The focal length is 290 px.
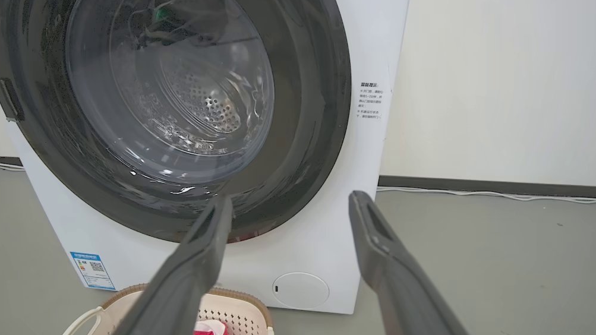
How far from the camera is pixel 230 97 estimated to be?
0.417 meters

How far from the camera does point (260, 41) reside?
34.2 centimetres

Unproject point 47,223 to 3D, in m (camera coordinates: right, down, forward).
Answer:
(-0.751, 0.170, 0.834)

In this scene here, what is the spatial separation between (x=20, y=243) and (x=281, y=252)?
0.796m

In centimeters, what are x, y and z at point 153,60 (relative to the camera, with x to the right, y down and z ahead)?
(-20.8, -15.3, 40.0)

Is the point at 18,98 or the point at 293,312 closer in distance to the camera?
the point at 18,98

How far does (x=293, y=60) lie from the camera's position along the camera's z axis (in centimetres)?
31.5

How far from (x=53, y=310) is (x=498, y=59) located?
3.889ft

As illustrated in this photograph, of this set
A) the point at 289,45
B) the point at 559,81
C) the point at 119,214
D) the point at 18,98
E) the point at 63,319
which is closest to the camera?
the point at 289,45

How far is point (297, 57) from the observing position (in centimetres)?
31.2

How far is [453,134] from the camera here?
0.843 metres

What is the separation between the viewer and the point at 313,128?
0.348 meters

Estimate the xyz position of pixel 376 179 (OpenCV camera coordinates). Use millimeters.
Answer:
(111, 16, 421)

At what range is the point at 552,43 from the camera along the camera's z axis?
2.260ft

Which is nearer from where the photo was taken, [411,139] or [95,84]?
[95,84]

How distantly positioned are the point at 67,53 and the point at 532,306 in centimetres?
93.5

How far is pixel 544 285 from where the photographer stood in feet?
2.126

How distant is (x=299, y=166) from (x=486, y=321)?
0.515m

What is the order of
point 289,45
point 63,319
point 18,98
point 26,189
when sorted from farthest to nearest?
point 26,189 > point 63,319 > point 18,98 > point 289,45

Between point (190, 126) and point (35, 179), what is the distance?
0.304m

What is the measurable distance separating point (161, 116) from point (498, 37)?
0.781m

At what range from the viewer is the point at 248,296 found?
18.87 inches

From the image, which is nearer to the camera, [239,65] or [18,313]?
[239,65]
